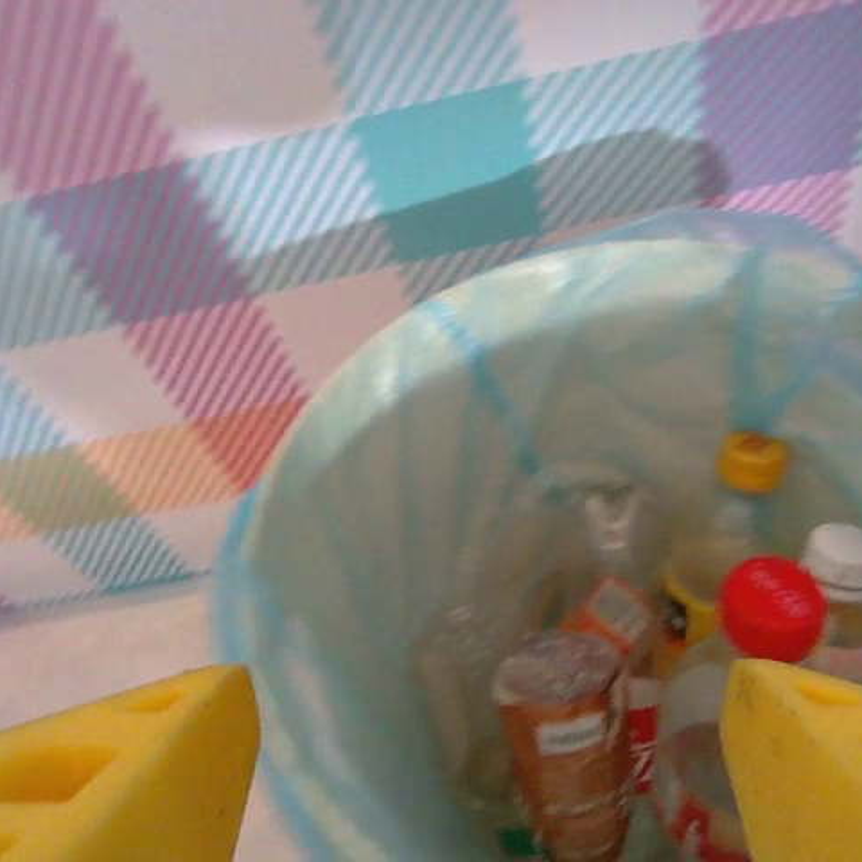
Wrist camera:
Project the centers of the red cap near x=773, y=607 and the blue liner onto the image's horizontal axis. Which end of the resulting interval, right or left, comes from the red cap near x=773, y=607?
Right.

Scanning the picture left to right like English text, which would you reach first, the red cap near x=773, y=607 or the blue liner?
The blue liner.

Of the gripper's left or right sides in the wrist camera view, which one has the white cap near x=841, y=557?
Right.

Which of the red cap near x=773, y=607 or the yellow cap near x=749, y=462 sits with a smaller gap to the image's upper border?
The yellow cap.

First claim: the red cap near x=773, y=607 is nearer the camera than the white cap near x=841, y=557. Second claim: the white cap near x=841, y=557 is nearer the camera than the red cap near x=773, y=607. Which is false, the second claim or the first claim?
The second claim.

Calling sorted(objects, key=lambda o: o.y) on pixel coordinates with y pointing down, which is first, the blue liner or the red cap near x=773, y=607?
The blue liner.

